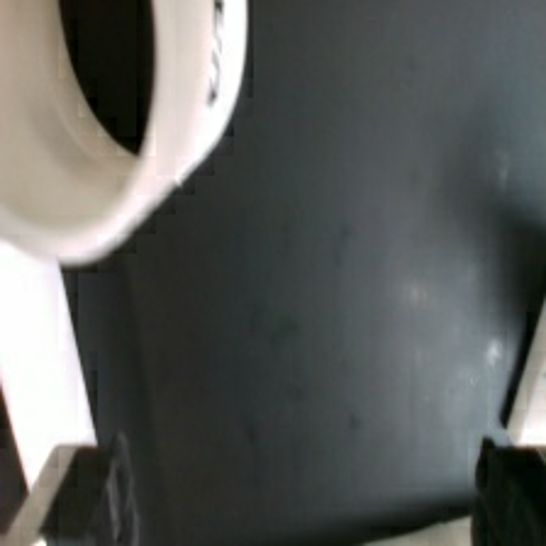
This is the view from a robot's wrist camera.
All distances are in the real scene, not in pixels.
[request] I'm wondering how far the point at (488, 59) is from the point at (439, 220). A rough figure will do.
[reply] 2 inches
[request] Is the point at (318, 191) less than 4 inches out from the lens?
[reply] no
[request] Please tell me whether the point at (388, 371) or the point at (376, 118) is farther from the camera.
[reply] the point at (388, 371)
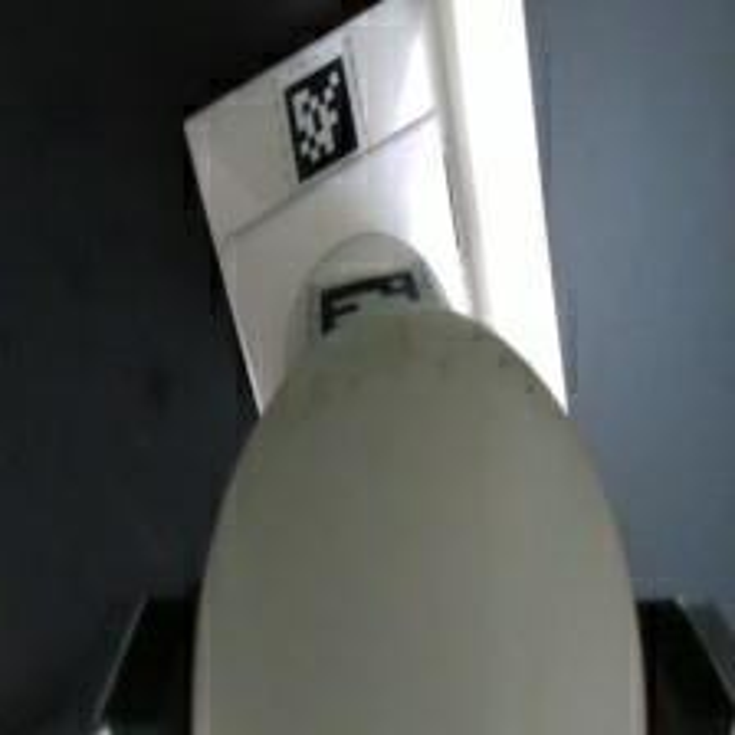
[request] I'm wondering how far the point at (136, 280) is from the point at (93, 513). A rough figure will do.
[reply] 2 inches
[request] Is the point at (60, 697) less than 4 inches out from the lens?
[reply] no
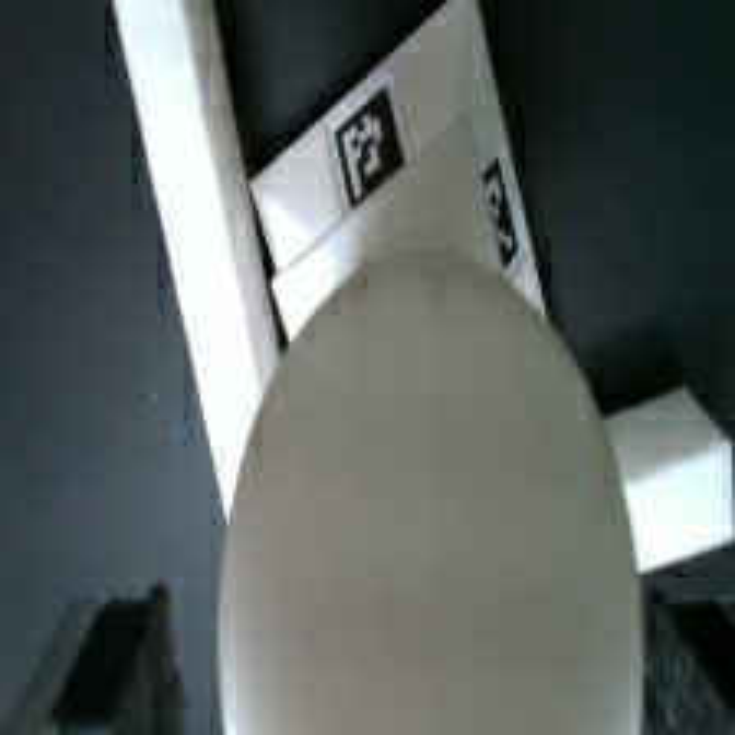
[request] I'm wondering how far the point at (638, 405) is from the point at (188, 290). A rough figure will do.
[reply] 7 inches
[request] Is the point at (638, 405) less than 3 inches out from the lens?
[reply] no
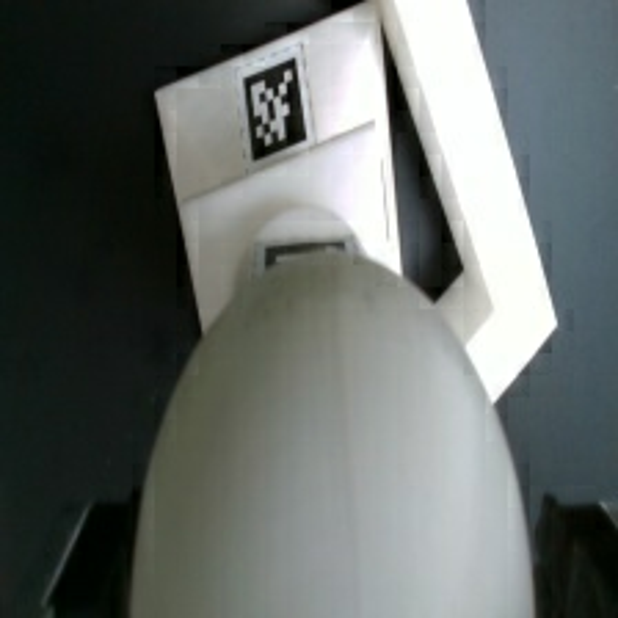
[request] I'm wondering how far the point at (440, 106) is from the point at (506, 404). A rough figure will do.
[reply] 4 inches
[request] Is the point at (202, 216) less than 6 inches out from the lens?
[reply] yes
